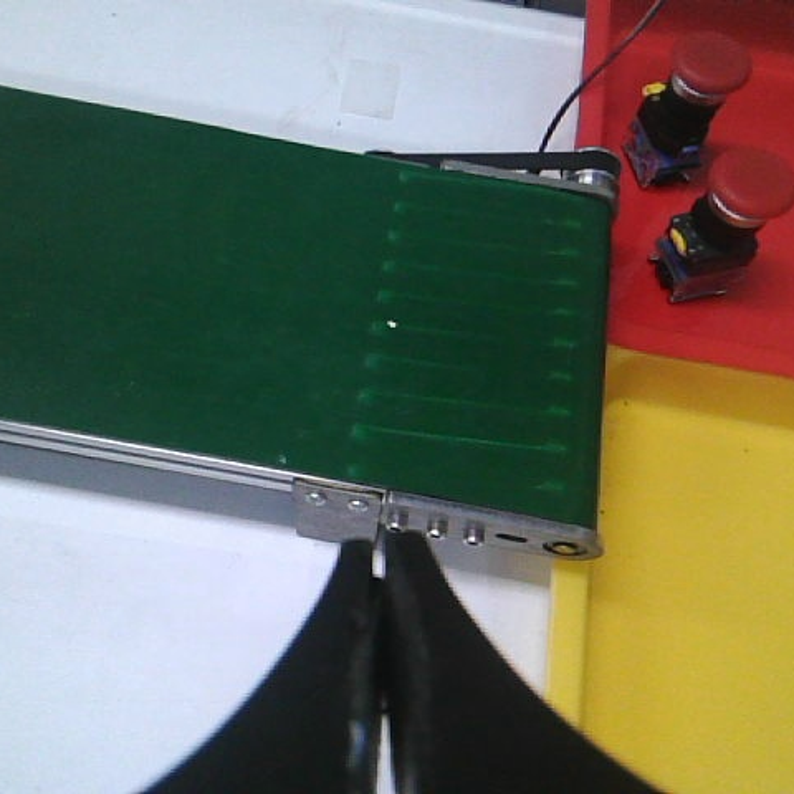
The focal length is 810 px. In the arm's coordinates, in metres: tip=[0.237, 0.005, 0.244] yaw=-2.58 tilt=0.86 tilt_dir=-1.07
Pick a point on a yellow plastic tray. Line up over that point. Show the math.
Yellow plastic tray: pixel (733, 645)
Going straight down, the gripper lands at: (355, 744)
Error right in the picture ≈ 0.156 m
Error up in the picture ≈ 0.036 m
Picture right, in the arm's axes = (cos(yaw), sin(yaw)) = (cos(-2.58), sin(-2.58)) = (-0.846, -0.533)
Picture up, in the arm's axes = (-sin(yaw), cos(yaw)) = (0.533, -0.846)
Move = error right × picture right + error up × picture up = 0.156 × (-0.846, -0.533) + 0.036 × (0.533, -0.846) = (-0.113, -0.114) m
Goal = tip + move = (0.237, 0.005) + (-0.113, -0.114) = (0.124, -0.109) m
Distance to move = √((-0.113)² + (-0.114)²) = 0.161 m
Lined up before the move (within 0.02 m)? 0.161 ≥ 0.02, so no
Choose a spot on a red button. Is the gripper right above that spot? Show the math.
Red button: pixel (710, 62)
Going straight down, the gripper lands at: (355, 744)
Error right in the picture ≈ 0.163 m
Error up in the picture ≈ 0.286 m
Picture right, in the arm's axes = (cos(yaw), sin(yaw)) = (cos(-2.58), sin(-2.58)) = (-0.846, -0.533)
Picture up, in the arm's axes = (-sin(yaw), cos(yaw)) = (0.533, -0.846)
Move = error right × picture right + error up × picture up = 0.163 × (-0.846, -0.533) + 0.286 × (0.533, -0.846) = (0.015, -0.329) m
Goal = tip + move = (0.237, 0.005) + (0.015, -0.329) = (0.252, -0.324) m
Distance to move = √(0.015² + (-0.329)²) = 0.329 m
Lined up (within 0.02 m)? 0.329 ≥ 0.02, so no
